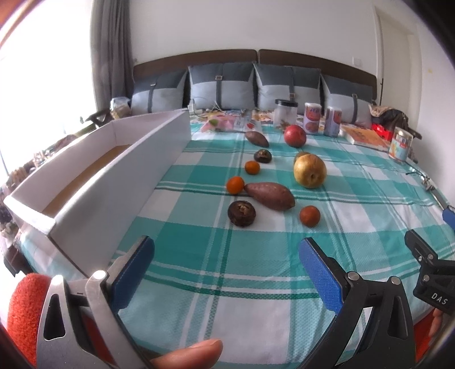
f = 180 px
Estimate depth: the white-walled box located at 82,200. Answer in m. 0.150 m.
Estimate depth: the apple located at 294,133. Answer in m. 0.456 m.
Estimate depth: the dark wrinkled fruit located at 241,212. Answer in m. 0.245 m.
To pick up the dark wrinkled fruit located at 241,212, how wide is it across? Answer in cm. 4.0 cm.
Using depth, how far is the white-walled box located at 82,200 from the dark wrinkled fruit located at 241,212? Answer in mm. 207 mm.
